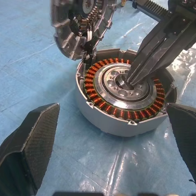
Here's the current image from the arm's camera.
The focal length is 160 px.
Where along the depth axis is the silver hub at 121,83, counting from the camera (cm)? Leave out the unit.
13.7
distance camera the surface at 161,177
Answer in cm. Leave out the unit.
12.1
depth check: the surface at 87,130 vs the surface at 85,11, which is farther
surface at 87,130
